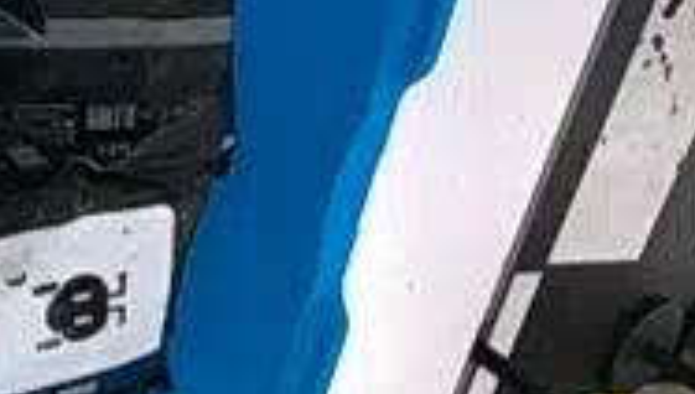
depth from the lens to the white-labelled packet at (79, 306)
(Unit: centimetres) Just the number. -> 24.0
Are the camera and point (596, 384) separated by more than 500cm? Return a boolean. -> False
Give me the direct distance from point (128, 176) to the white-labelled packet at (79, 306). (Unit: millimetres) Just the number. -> 42
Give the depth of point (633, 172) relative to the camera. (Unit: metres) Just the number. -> 1.956
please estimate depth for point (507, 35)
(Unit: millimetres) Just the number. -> 374
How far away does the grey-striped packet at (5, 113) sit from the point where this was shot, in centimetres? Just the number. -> 21.5
